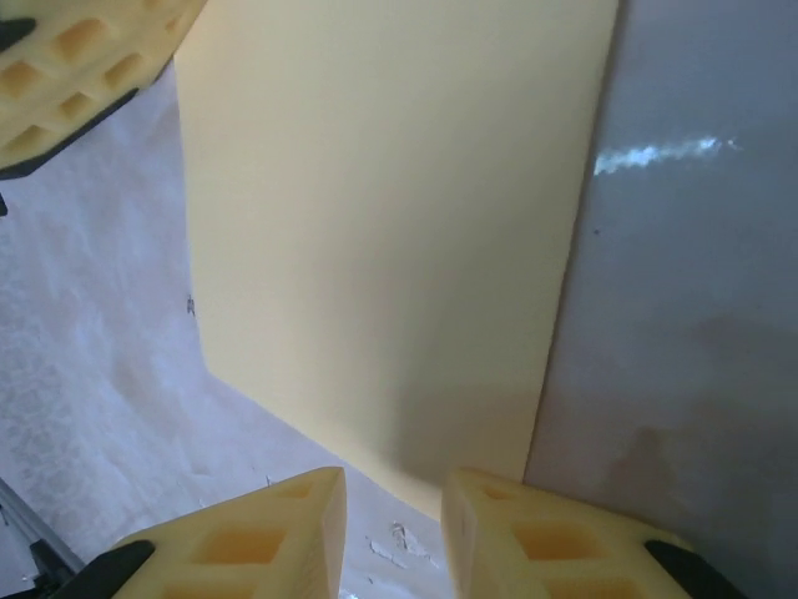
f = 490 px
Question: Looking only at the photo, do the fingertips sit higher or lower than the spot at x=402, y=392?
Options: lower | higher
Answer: lower

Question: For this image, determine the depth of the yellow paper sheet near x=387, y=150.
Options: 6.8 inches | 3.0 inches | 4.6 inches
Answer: 3.0 inches

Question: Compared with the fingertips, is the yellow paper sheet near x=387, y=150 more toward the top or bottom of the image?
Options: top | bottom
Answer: top

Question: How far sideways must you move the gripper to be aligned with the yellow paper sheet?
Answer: 0.1 inches left

